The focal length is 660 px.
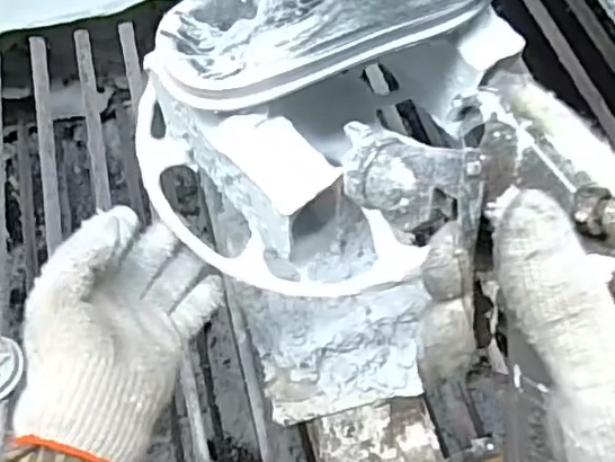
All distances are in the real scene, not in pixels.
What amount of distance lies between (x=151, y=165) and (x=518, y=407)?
0.328 meters

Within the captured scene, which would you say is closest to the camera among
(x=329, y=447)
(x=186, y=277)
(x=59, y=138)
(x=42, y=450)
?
(x=42, y=450)

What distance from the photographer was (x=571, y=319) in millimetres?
190

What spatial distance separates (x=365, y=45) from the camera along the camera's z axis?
1.238 feet

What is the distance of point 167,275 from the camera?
18.29 inches

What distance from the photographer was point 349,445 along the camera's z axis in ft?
1.965

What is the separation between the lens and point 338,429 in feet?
1.989

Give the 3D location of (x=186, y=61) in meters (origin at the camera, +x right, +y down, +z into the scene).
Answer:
(-0.066, -0.093, 0.358)

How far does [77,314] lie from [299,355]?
10.96 inches

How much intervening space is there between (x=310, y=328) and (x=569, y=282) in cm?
43.7

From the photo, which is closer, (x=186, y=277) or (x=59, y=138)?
(x=186, y=277)

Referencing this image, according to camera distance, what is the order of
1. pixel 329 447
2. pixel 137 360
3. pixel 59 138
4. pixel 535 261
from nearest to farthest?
1. pixel 535 261
2. pixel 137 360
3. pixel 329 447
4. pixel 59 138

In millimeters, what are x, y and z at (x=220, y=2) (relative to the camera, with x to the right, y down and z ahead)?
(-50, -131, 378)

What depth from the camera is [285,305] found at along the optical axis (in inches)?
24.81

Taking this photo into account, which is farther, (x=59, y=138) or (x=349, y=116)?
(x=59, y=138)

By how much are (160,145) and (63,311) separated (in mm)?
168

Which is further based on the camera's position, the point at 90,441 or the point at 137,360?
the point at 137,360

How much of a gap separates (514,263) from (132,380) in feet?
0.832

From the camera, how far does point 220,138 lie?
0.391 meters

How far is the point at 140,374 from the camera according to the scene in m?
0.381

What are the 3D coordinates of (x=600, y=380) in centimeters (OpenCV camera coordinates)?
(8.3, 4.2, 18.8)

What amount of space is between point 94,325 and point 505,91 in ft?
0.839

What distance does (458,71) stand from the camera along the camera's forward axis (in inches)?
17.01
